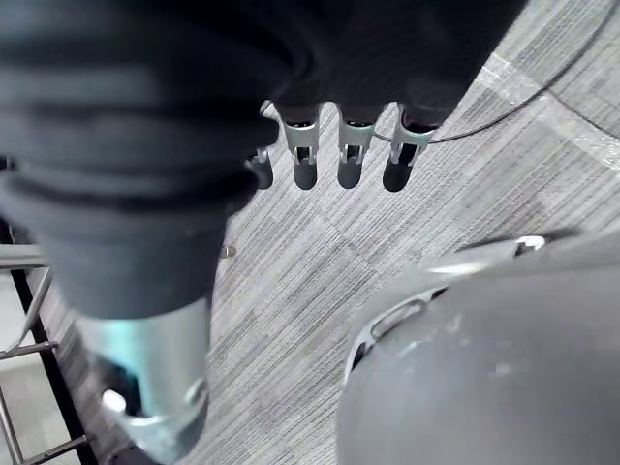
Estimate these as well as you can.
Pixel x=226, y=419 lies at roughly 85.0cm from the camera.
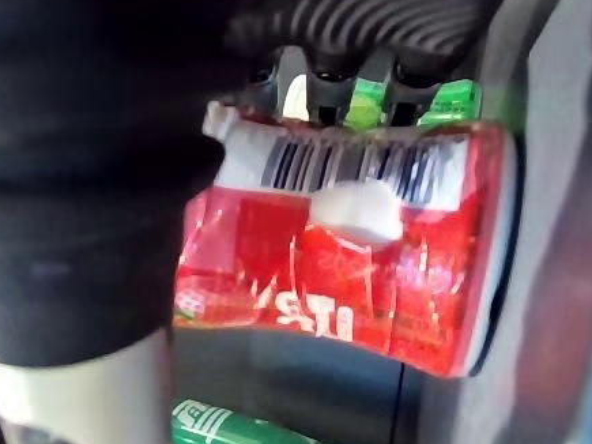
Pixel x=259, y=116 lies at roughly 11.3cm from the camera.
